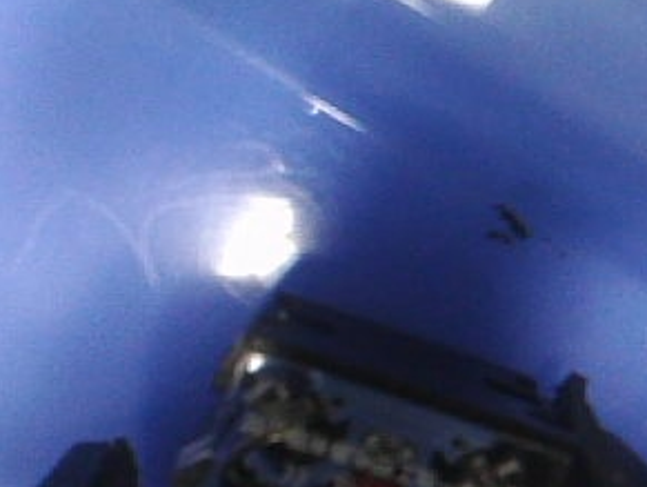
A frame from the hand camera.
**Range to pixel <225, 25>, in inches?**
4.9 in

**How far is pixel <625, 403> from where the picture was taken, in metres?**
0.129 m

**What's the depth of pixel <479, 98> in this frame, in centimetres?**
11.0 cm

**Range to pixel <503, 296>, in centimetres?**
12.8 cm

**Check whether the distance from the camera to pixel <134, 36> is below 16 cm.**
yes

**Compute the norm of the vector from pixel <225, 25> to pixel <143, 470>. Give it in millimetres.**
55 mm

